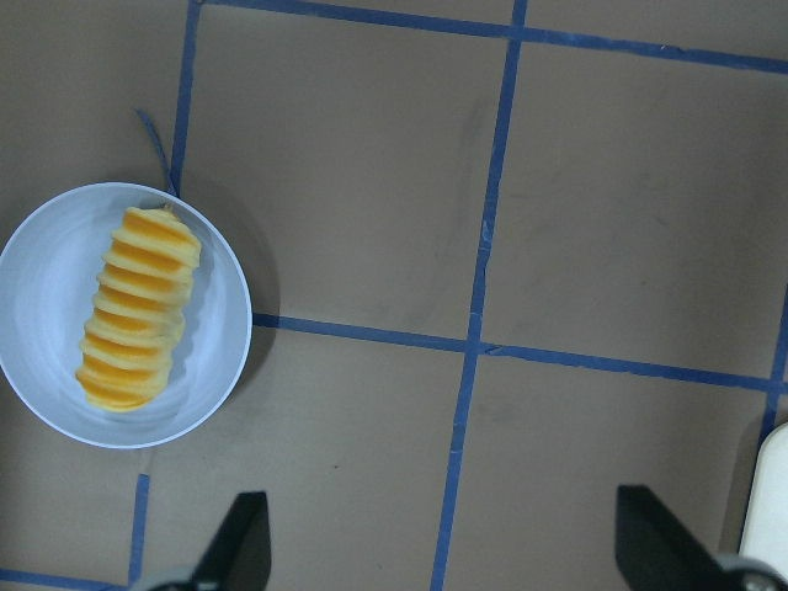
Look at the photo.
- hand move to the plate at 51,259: 28.1 cm left; 5.4 cm up; 29.0 cm forward.
